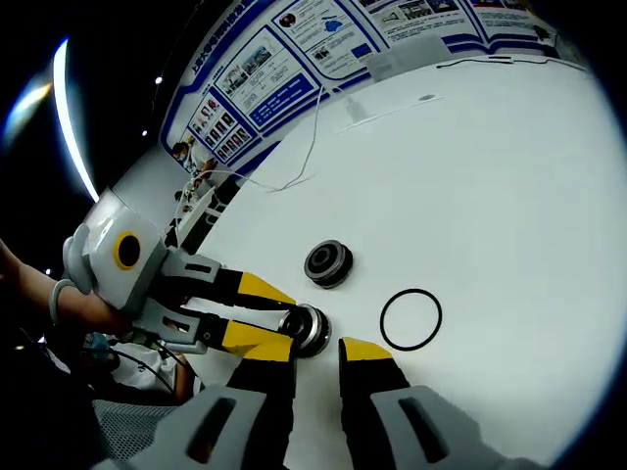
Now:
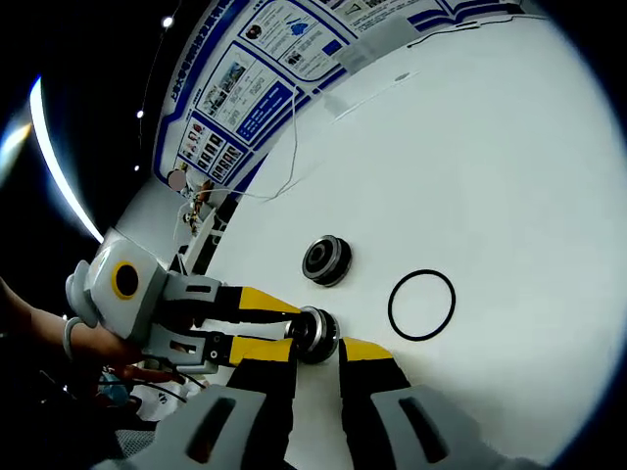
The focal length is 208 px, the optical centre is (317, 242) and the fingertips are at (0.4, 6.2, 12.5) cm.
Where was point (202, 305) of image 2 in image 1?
[200, 284]
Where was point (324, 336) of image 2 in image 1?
[318, 334]
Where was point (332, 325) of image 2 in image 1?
[326, 325]
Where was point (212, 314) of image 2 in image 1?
[208, 295]
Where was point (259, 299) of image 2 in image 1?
[258, 286]
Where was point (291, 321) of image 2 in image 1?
[287, 314]
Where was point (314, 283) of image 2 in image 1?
[314, 283]
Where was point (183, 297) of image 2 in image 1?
[182, 274]
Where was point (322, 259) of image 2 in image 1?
[326, 263]
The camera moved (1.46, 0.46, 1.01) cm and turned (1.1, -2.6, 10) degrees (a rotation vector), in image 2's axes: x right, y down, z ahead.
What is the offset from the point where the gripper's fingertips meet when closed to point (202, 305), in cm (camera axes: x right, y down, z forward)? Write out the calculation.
In image 1: (200, 284)
Lens distortion: too large to triangulate
Estimated depth ~ 14.4 cm
Right of the camera ~ -9.3 cm
Down from the camera ~ 5.1 cm
Offset = (right, down, depth) - fingertips = (-9.3, 5.1, 14.4) - (0.4, 6.2, 12.5) = (-9.7, -1.1, 1.9) cm
If I closed now, would that point be between the fingertips? no
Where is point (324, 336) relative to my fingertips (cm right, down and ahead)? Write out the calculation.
In image 1: (318, 334)
Lens distortion: small
Corrected for the turn = (318, 334) rotated by (-1.1, 2.6, -10) degrees = (344, 337)
Disparity in x = 344 - 324 = 20 px
Pixels from centre = 344 - 317 = 27 px
Depth = (focal length * move right - pixels from centre * move ahead) / disparity = (208 * 1.46 - 27 * 1.01) / 20 = (303.68 - 27.27) / 20 = 276.41 / 20 = 13.8 cm
Right of the camera ~ 0.5 cm
Down from the camera ~ 6.7 cm
Offset = (right, down, depth) - fingertips = (0.5, 6.7, 13.8) - (0.4, 6.2, 12.5) = (0.1, 0.5, 1.3) cm
If I closed now, would that point be between the fingertips? maybe
